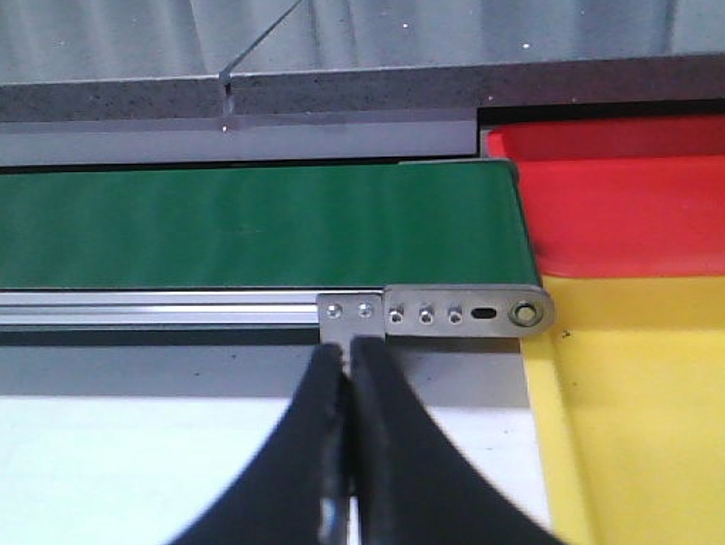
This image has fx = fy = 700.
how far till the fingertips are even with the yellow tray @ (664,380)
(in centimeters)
Approximately 21.2 centimeters.
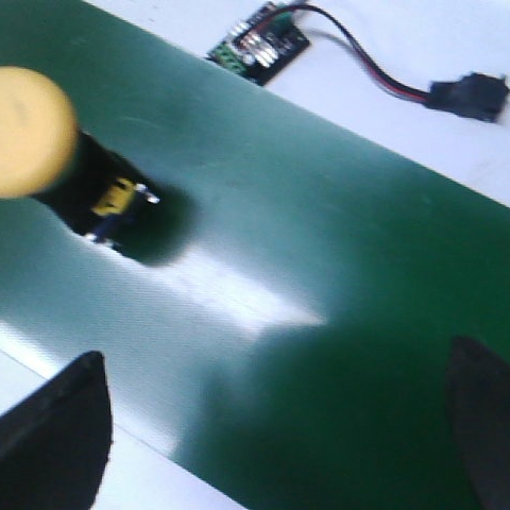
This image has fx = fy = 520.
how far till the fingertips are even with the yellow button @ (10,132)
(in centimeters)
Approximately 2.9 centimeters.
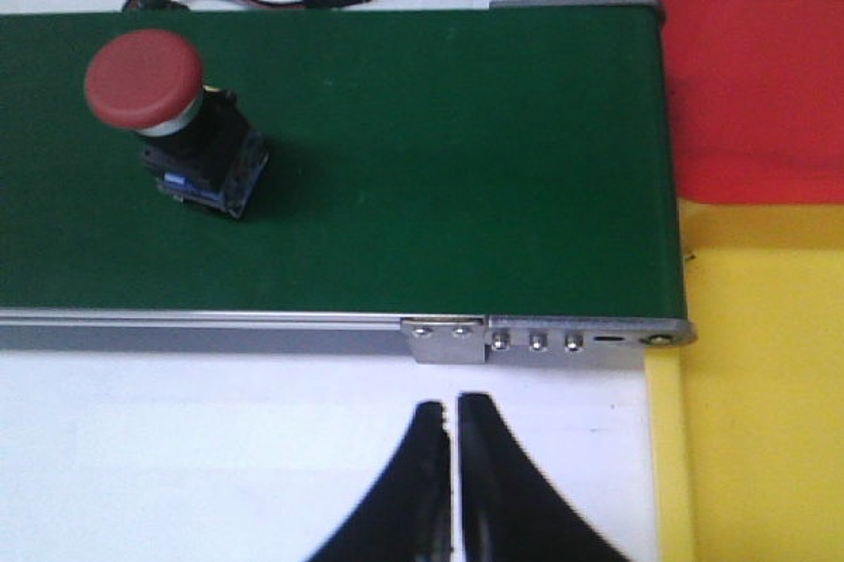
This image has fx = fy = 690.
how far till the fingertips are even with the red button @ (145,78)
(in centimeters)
Approximately 12.9 centimeters.
